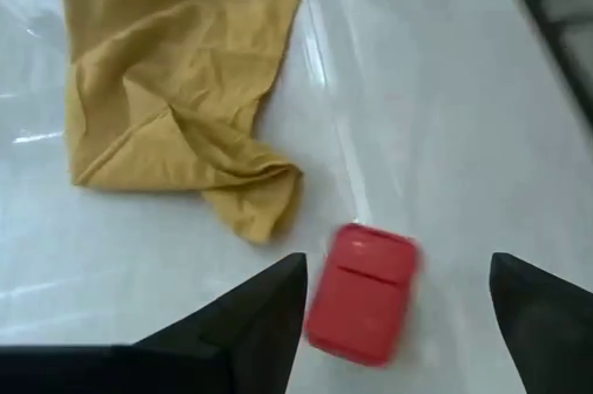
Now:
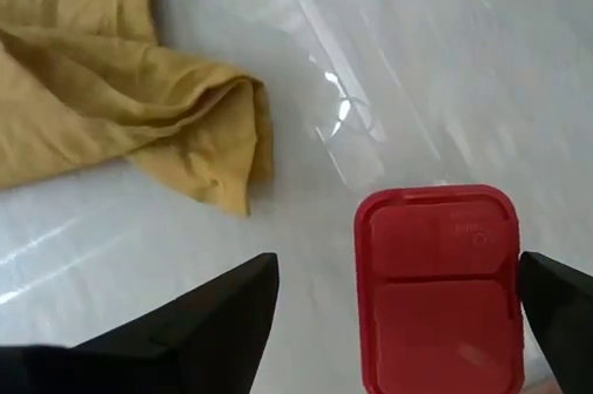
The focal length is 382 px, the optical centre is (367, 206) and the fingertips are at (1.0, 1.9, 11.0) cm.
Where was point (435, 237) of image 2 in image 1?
[372, 253]
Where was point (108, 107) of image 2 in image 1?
[212, 158]
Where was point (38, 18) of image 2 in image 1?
[188, 106]
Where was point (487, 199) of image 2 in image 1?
[407, 244]
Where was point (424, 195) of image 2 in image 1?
[374, 231]
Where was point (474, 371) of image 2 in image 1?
[368, 334]
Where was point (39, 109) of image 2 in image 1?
[172, 148]
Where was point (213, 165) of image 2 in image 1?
[256, 209]
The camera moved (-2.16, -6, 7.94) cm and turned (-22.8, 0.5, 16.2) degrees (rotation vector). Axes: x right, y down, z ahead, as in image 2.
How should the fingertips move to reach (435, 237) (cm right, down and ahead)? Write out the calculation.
In image 1: (372, 253)
Lens distortion: small
Corrected for the turn = (372, 253) rotated by (22.8, -0.5, -16.2) degrees = (360, 97)
Disparity in y = 97 - 237 = -140 px
Pixels from centre = 97 - 206 = -109 px
Depth = (focal length * move down - pixels from centre * move ahead) / disparity = (382 * (-6) - (-109) * 7.94) / (-140) = (-2292 - (-865.46)) / (-140) = -1426.54 / (-140) = 10.2 cm
Right of the camera = (x - centre x) * depth / focal length = (435 - 367) * 10.2 / 382 = 1.8 cm
Down from the camera = (y - centre y) * depth / focal length = (237 - 206) * 10.2 / 382 = 0.8 cm
Offset = (right, down, depth) - fingertips = (1.8, 0.8, 10.2) - (1.0, 1.9, 11.0) = (0.8, -1.1, -0.8) cm
Between the fingers? maybe
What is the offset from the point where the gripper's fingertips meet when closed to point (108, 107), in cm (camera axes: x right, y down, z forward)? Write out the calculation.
In image 1: (212, 158)
Lens distortion: small
Corrected for the turn = (212, 158) rotated by (22.8, -0.5, -16.2) degrees = (159, 43)
Disparity in y = 43 - 107 = -64 px
Pixels from centre = 43 - 206 = -163 px
Depth = (focal length * move down - pixels from centre * move ahead) / disparity = (382 * (-6) - (-163) * 7.94) / (-64) = (-2292 - (-1294.22)) / (-64) = -997.78 / (-64) = 15.6 cm
Right of the camera = (x - centre x) * depth / focal length = (108 - 367) * 15.6 / 382 = -10.6 cm
Down from the camera = (y - centre y) * depth / focal length = (107 - 206) * 15.6 / 382 = -4.0 cm
Offset = (right, down, depth) - fingertips = (-10.6, -4.0, 15.6) - (1.0, 1.9, 11.0) = (-11.6, -5.9, 4.6) cm
Between the fingers? no
